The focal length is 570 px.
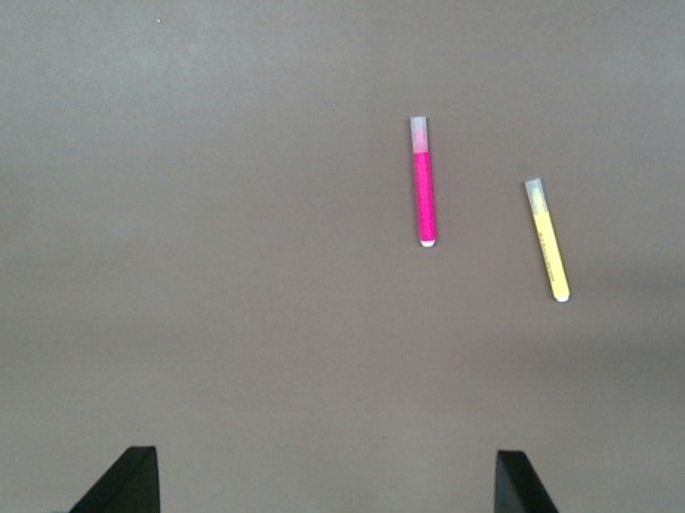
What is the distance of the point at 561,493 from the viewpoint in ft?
2.103

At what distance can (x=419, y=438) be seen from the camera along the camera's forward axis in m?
0.649

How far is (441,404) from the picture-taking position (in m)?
0.637

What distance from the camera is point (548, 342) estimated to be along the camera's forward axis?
0.605m

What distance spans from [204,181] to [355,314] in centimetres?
21.6

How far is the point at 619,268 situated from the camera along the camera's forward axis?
0.578m

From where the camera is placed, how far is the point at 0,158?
0.646m

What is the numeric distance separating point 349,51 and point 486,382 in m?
0.379

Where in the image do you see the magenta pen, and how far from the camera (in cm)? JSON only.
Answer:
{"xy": [423, 189], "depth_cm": 58.3}

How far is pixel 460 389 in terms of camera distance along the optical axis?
62.9 centimetres

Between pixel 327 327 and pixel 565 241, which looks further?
pixel 327 327

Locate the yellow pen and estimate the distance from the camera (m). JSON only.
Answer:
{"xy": [548, 243], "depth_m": 0.573}

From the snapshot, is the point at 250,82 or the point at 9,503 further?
the point at 9,503

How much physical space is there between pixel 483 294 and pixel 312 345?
19.5cm

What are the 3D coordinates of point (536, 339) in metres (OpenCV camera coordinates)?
(0.209, 0.089, 0.607)

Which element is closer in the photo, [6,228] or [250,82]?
[250,82]

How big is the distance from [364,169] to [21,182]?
38.3 cm

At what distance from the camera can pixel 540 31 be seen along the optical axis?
0.539 metres

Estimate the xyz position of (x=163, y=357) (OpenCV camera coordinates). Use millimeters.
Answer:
(-206, 117, 672)
